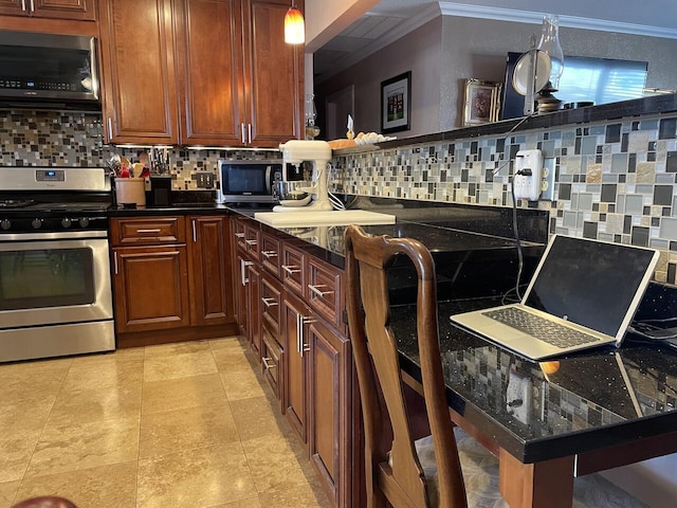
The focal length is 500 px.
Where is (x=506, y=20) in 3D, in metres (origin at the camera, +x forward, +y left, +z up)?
(3.87, -1.30, 1.81)

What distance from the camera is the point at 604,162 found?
120cm

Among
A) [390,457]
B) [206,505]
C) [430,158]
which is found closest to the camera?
[390,457]

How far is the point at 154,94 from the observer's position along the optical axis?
3205 mm

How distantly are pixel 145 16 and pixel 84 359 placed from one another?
2139mm

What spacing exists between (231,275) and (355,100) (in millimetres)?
2868

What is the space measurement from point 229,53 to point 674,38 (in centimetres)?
310

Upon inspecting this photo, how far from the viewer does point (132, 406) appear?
2.30 m

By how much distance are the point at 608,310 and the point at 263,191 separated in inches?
106

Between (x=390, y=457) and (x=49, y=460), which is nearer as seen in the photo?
(x=390, y=457)

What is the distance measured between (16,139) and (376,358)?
3.27 meters

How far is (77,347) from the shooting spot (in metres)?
2.94

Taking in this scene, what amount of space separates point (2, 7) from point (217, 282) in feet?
6.58

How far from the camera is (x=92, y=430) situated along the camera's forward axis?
2092mm

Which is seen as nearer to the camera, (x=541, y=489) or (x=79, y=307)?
(x=541, y=489)

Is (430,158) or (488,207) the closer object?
(488,207)

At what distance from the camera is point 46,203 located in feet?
10.5

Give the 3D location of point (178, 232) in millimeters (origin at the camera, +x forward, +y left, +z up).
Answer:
(3066, 987, 134)

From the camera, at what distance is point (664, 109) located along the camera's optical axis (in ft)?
3.25

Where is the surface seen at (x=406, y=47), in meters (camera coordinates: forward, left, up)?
(4.24, -0.58, 1.76)

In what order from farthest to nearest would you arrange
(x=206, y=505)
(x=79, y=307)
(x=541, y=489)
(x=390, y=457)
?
(x=79, y=307), (x=206, y=505), (x=390, y=457), (x=541, y=489)

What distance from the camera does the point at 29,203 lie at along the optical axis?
309 cm

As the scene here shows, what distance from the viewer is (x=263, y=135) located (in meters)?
3.46
